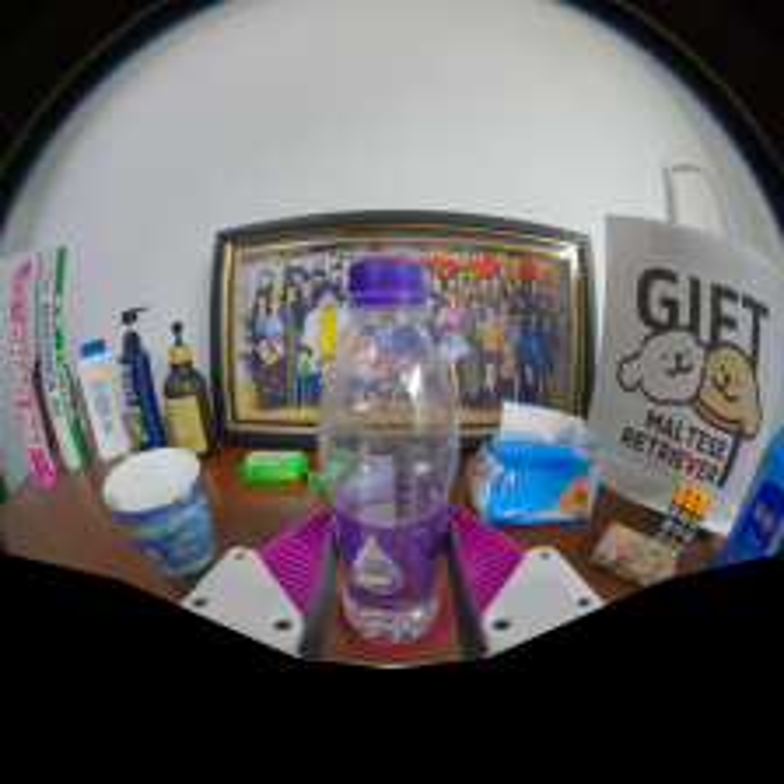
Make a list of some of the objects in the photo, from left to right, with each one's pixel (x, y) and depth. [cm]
- dark blue pump bottle: [134, 362], 32.8 cm
- blue paper cup: [159, 498], 19.1 cm
- brown pump bottle: [187, 397], 35.4 cm
- green packet: [257, 463], 36.0 cm
- framed group photo: [509, 316], 41.8 cm
- blue tissue pack: [533, 484], 27.8 cm

